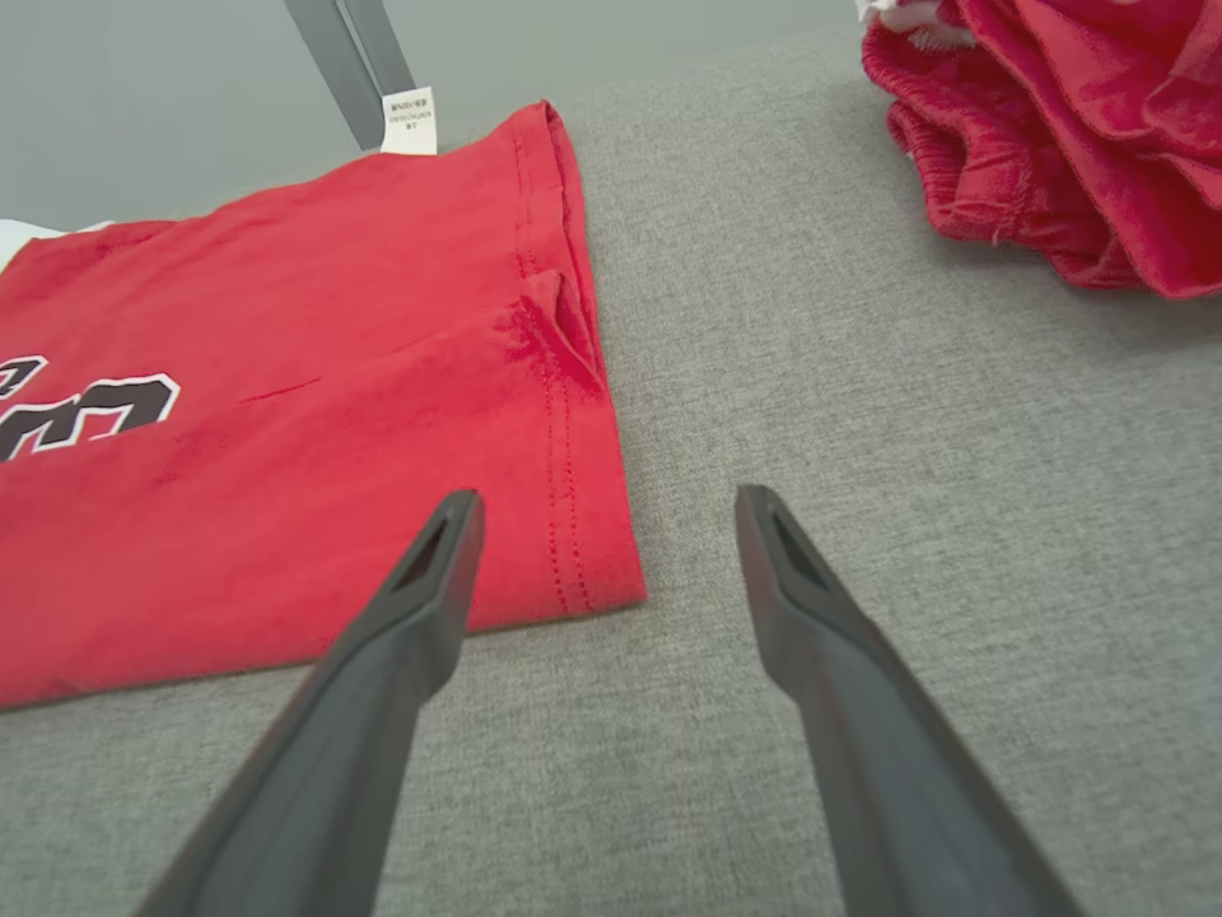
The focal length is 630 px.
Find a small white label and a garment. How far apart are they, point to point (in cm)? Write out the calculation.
Small white label: at (411, 110), depth ≈ 29.2 cm
Garment: at (162, 443), depth ≈ 19.8 cm
Offset in the image plane ≈ 16.7 cm
Depth offset = 29.2 − 19.8 = 9.4 cm
Total distance = √(offset in the image plane² + depth offset²) = √(16.7² + 9.4²) = 19.2 cm
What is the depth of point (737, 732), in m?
0.123
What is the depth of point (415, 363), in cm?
18.1
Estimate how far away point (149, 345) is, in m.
0.236
